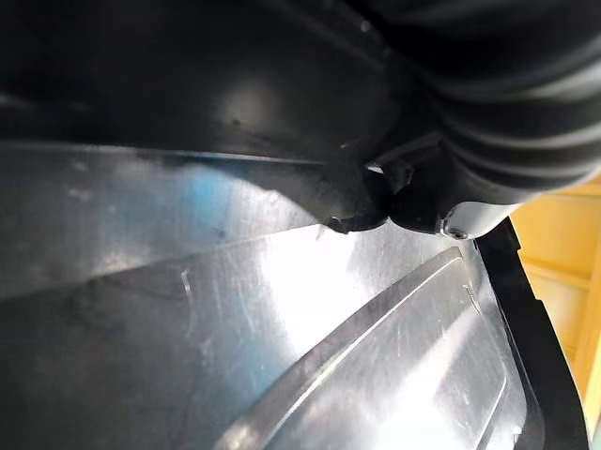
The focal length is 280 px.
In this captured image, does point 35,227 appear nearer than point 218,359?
Yes

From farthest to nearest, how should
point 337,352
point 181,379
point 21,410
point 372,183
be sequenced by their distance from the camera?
point 372,183 → point 337,352 → point 181,379 → point 21,410

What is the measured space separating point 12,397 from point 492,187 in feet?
0.41

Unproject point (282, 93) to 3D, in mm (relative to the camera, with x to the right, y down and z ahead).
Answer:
(-7, -39, 79)

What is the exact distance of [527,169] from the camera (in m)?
0.06

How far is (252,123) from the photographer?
9.0 cm

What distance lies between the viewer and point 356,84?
0.253 ft

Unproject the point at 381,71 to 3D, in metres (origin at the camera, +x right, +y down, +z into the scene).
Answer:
(0.019, -0.043, 0.075)

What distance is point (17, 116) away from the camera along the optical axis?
0.208 feet

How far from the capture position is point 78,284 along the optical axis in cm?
7.4

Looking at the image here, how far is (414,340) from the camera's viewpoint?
13.1 cm

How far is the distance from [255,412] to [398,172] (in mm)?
106

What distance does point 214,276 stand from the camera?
0.10 meters

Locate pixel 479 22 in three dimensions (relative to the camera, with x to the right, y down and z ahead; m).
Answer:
(0.027, -0.034, 0.045)

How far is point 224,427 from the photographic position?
85 millimetres

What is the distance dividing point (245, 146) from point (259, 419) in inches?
3.59

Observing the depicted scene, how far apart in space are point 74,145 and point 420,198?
11.7cm

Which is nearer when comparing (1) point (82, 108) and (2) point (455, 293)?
(1) point (82, 108)

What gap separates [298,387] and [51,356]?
0.07 m

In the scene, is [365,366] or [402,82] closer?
[402,82]

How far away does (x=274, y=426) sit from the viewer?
90mm

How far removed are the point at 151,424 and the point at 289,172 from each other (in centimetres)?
9.2

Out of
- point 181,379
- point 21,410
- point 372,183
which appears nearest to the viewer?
point 21,410
